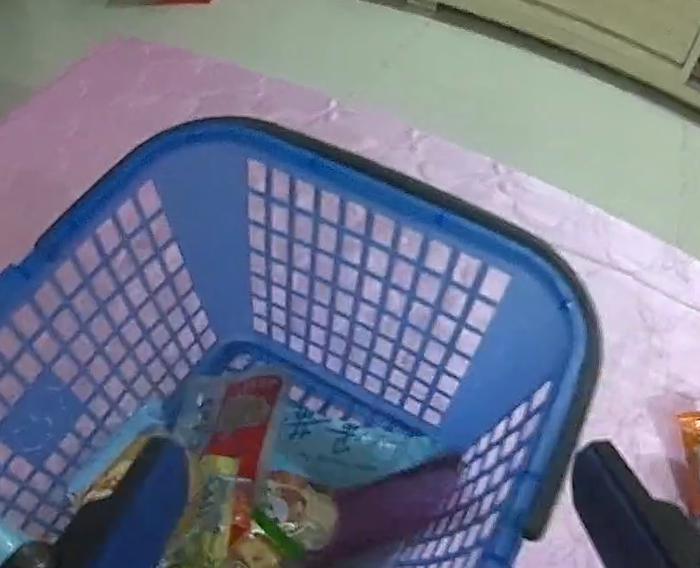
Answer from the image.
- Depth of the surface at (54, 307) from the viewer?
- approximately 6.8 in
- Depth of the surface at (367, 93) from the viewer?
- approximately 45.4 in
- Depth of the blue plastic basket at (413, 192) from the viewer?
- approximately 7.1 in
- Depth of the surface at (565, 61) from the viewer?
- approximately 51.3 in
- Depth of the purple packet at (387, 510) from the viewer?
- approximately 7.3 in
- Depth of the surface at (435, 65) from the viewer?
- approximately 48.7 in
